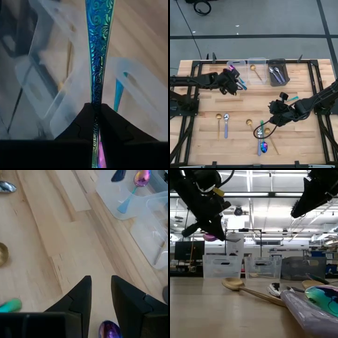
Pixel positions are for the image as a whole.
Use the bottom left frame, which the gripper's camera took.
Are the gripper and the purple spoon bowl located at x=109, y=330 aligned to within 2 inches? True or false? Answer: False
Determine the axial distance between the fingertips and the purple spoon bowl located at x=109, y=330. Measure in inches. Leave out the unit. Answer: 2.7
